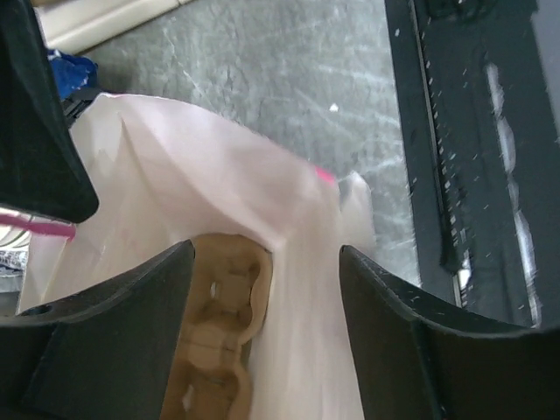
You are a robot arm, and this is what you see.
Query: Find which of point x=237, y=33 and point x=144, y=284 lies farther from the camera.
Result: My answer is point x=237, y=33.
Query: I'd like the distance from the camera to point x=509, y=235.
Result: Around 34.7 cm.
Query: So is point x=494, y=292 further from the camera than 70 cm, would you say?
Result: no
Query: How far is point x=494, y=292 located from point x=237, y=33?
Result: Just about 43.0 cm.
